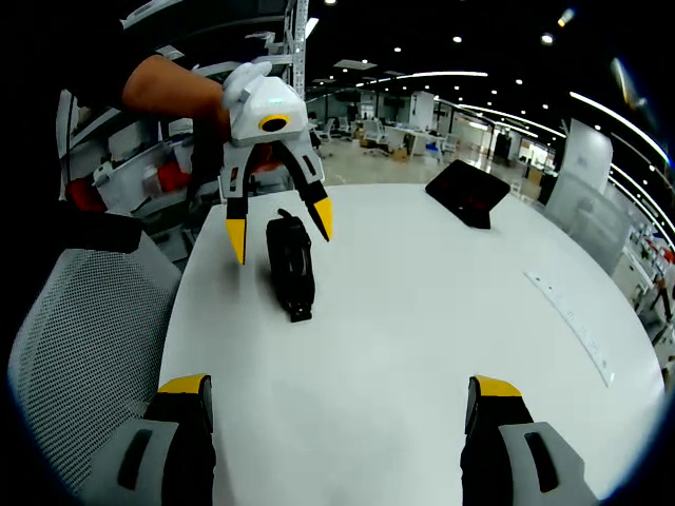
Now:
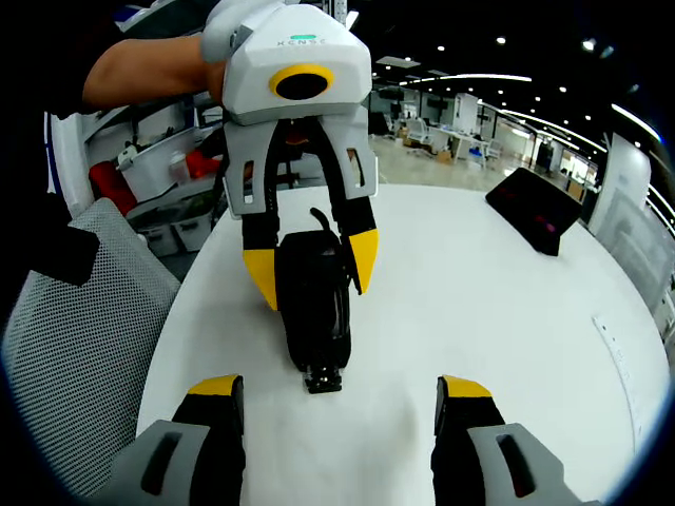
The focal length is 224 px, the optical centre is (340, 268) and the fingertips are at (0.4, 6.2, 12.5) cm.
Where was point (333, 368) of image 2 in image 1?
[304, 303]
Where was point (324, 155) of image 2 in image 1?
[288, 160]
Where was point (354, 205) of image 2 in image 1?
[313, 186]
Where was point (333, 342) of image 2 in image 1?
[302, 278]
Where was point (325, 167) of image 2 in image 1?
[289, 167]
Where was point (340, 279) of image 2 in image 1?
[304, 243]
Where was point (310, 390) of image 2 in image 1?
[292, 319]
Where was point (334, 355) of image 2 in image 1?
[305, 292]
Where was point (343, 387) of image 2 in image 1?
[313, 315]
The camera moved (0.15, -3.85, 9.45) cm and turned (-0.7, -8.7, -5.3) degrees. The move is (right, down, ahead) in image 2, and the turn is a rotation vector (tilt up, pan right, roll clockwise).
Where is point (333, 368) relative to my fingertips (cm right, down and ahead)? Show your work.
Match in image 1: (304, 303)
Lens distortion: too large to triangulate
Depth ≈ 14.6 cm
Right of the camera ≈ -0.5 cm
Down from the camera ≈ 7.0 cm
From the fingertips = (right, down, depth) - fingertips = (-0.5, 7.0, 14.6) - (0.4, 6.2, 12.5) = (-0.9, 0.8, 2.1) cm
Would the fingertips close on that exact spot? no
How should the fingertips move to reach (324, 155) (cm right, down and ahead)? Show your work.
Match in image 1: (288, 160)
Lens distortion: too large to triangulate
Depth ≈ 13.6 cm
Right of the camera ≈ -1.1 cm
Down from the camera ≈ -7.6 cm
From the fingertips = (right, down, depth) - fingertips = (-1.1, -7.6, 13.6) - (0.4, 6.2, 12.5) = (-1.5, -13.8, 1.1) cm
Would the fingertips close on that exact spot? no
